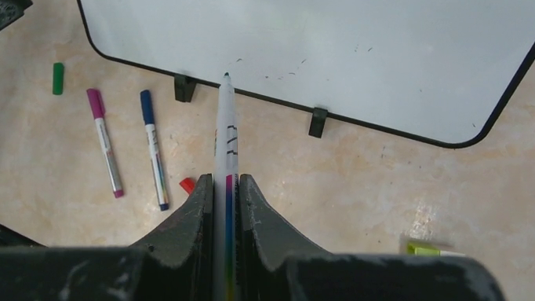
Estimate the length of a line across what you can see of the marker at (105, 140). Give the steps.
Physical size ≈ 13.8 cm
Edge pixels: (92, 89), (120, 196)
Apparent size = √((120 − 92)² + (196 − 89)²) = 111 px
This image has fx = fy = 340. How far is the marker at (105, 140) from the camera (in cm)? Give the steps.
Distance from the camera = focal length × physical size ÷ apparent size = 340 × 13.8 ÷ 111 = 42.3 cm
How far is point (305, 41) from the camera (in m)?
0.29
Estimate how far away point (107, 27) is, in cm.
38.0
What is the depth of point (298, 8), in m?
0.28
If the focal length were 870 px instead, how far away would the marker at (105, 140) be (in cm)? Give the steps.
Distance from the camera = focal length × physical size ÷ apparent size = 870 × 13.8 ÷ 111 = 108.2 cm
